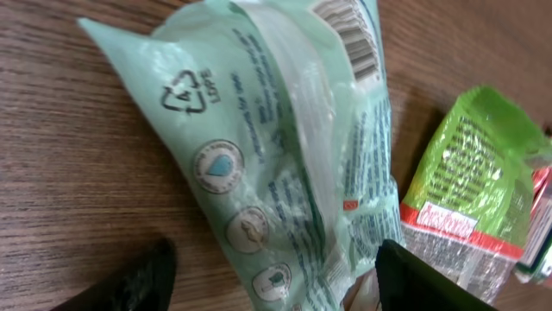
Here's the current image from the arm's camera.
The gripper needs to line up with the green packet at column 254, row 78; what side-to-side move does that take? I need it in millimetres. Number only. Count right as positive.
-4
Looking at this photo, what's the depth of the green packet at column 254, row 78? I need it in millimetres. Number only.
61
